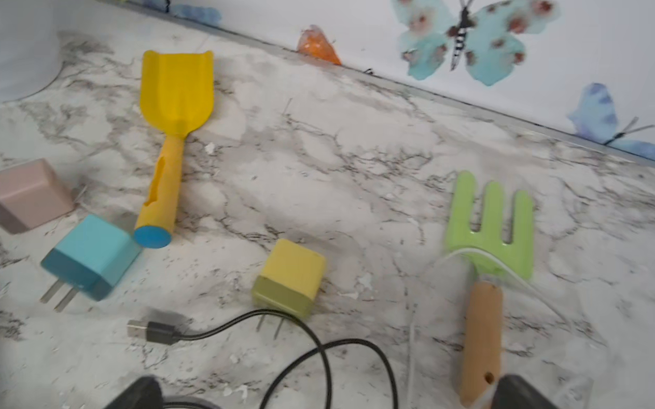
Say whether the yellow-green charger located at 289,284 is located less than 50 centimeters from the camera that shot this. Answer yes or no. -> Yes
Which one is more in the foreground, the spot at 54,346 or the spot at 650,338? -> The spot at 54,346
What's the distance from my viewpoint to the spot at 484,271? Answer in cm. -> About 28.8 centimeters
In this picture, how far from the camera is the spot at 451,386? Answer in cm. -> About 24.2 centimeters
Say which is nearer to the lens: the spot at 414,281 or the spot at 263,38. -> The spot at 414,281
Report the point-to-point distance between the spot at 484,271 and the yellow-green charger located at 289,284. Answer in cm. -> About 16.1 centimeters
